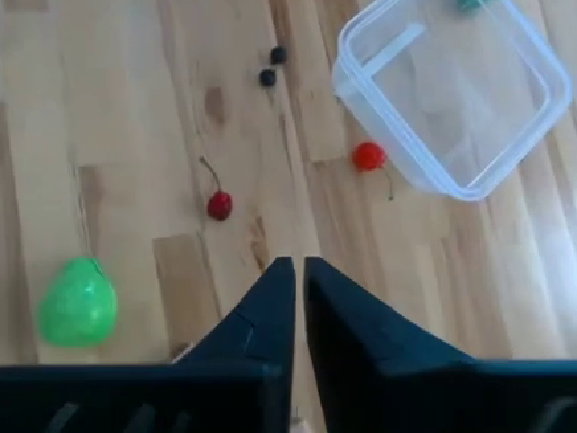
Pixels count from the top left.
Q: Turn the image upside down: which of the small red stemmed fruit located at (220, 204) or the dark berry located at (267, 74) would now appear higher?
A: The small red stemmed fruit.
Q: To close the gap between the green toy pear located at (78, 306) and the dark berry by moving only the dark berry, which way should the arm slide it in the image, right or left?
A: Left.
Q: To get the small red stemmed fruit located at (220, 204) sliding toward the green toy pear, which side of it do I hit, right or left, camera view?
A: Right.
